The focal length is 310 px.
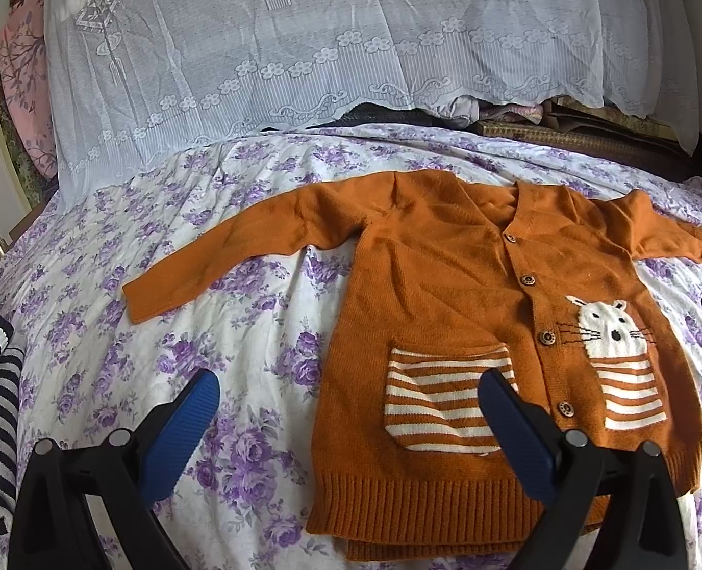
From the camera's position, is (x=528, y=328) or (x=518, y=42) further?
(x=518, y=42)

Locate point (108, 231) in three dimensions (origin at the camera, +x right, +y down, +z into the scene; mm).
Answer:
(-407, -91, 408)

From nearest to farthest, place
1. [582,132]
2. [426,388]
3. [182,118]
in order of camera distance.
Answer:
1. [426,388]
2. [582,132]
3. [182,118]

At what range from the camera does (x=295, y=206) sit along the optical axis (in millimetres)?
340

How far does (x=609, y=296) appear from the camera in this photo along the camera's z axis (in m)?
0.213

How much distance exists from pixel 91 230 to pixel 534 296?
2.211 feet

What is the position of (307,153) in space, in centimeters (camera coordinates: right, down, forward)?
(-6.8, -20.8, 46.4)

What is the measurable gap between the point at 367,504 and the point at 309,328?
13.4 cm

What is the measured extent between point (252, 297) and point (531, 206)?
1.049 ft

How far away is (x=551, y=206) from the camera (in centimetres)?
32.3

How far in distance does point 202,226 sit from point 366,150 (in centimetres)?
28.8

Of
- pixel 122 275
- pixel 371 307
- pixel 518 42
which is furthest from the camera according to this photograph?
pixel 518 42

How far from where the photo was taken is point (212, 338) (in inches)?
8.43

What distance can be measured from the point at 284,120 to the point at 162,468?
710 mm

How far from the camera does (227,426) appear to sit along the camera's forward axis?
16.4 centimetres

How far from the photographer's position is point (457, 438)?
0.151 m

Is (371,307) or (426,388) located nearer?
(426,388)

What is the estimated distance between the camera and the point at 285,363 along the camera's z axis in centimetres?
20.4

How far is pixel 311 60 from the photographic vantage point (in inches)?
21.08

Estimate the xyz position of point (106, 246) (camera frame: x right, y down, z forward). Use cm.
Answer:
(-36.6, -5.8, 36.5)

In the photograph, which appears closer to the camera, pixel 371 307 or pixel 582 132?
pixel 371 307

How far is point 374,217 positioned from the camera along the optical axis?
0.320 meters

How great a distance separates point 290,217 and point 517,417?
0.301m
